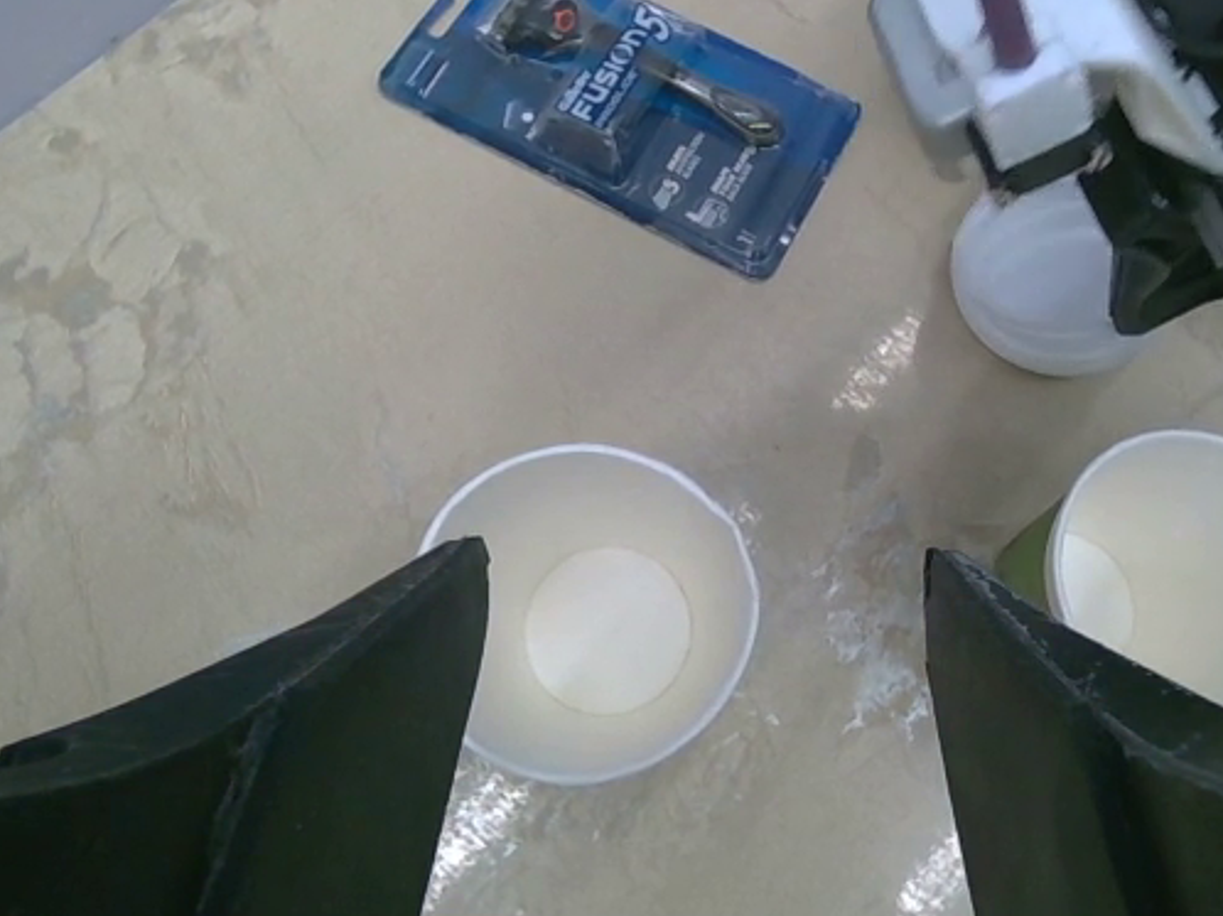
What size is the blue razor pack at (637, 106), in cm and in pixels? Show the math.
True size: about 19.9 cm
Edge pixels: (434, 4), (815, 196)
Apparent size = sqrt((815 - 434)^2 + (196 - 4)^2) = 427 px
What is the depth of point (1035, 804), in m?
0.092
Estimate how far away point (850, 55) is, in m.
0.453
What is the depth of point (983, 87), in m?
0.171
